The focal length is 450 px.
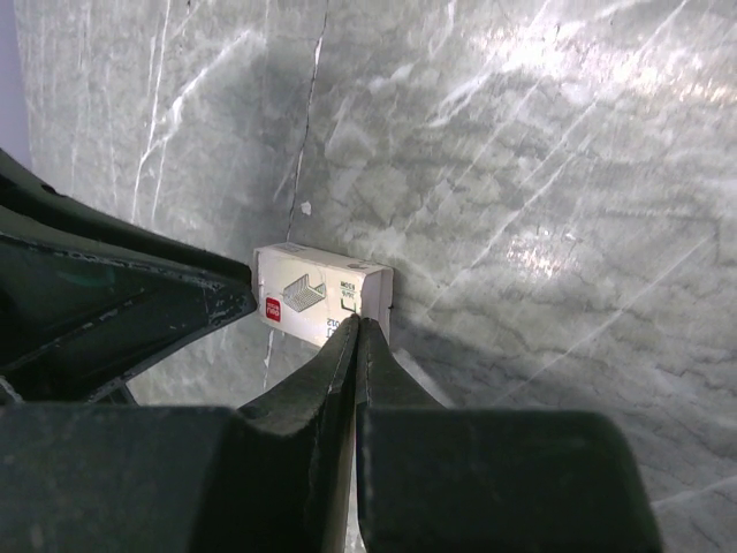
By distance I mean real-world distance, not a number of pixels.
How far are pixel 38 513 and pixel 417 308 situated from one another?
0.405 feet

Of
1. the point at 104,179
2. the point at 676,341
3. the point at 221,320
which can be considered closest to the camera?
the point at 676,341

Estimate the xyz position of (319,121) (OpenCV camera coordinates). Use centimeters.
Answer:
(-2.1, -5.6, 16.6)

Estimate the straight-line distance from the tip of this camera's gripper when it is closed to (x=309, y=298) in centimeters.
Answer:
2.3

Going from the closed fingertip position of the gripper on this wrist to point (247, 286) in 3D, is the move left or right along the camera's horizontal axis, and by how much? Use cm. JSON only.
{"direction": "left", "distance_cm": 4.5}

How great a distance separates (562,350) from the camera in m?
0.116

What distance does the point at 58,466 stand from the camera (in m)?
0.032

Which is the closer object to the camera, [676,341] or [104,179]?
[676,341]

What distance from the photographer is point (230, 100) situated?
0.676 ft

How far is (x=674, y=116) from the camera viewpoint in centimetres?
9.1

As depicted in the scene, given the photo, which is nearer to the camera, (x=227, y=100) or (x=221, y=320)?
(x=221, y=320)

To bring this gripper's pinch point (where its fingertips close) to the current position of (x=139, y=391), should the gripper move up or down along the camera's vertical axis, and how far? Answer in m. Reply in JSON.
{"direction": "down", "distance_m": 0.080}

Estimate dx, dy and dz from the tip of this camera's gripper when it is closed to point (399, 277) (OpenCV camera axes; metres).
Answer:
(0.013, -0.017, 0.002)

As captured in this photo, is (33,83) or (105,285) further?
(33,83)

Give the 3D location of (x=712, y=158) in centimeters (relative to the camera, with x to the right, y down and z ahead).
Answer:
(6.6, -2.3, 8.8)

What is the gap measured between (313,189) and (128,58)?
197mm

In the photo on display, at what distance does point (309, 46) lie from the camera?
163mm

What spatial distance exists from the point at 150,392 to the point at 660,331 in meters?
0.366

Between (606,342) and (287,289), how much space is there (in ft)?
0.347

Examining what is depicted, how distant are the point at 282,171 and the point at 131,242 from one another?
0.208ft

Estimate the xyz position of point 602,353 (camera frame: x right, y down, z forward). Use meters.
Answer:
(0.055, 0.019, 0.109)

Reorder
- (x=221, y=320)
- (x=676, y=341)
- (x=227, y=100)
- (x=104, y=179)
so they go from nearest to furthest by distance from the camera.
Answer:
1. (x=676, y=341)
2. (x=221, y=320)
3. (x=227, y=100)
4. (x=104, y=179)

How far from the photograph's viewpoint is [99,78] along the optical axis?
324mm

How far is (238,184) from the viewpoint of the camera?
0.699ft

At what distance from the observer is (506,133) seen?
0.117m

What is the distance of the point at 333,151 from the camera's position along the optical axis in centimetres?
16.4

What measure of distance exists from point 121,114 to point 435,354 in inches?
11.13
